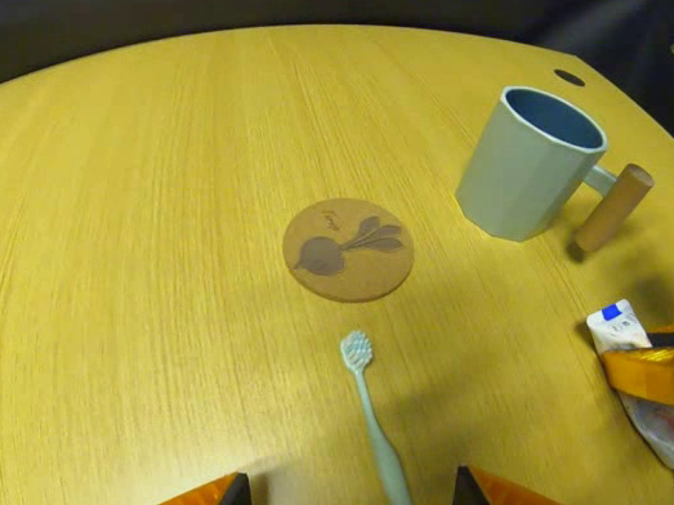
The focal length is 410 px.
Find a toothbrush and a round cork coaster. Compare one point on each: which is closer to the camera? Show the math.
Toothbrush: at (355, 344), depth ~ 21.3 cm
Round cork coaster: at (349, 247), depth ~ 24.6 cm
Depths: 21.3 < 24.6
Closer: toothbrush
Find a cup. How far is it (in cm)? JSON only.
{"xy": [539, 148], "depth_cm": 20.1}
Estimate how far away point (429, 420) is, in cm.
20.1
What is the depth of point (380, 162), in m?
0.29
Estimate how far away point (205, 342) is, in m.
0.21
